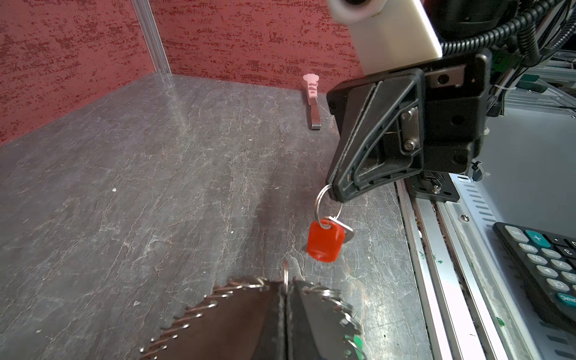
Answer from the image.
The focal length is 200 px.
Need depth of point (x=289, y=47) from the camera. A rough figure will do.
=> 23 inches
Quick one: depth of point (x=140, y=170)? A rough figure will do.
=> 13 inches
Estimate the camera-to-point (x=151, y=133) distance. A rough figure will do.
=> 16 inches
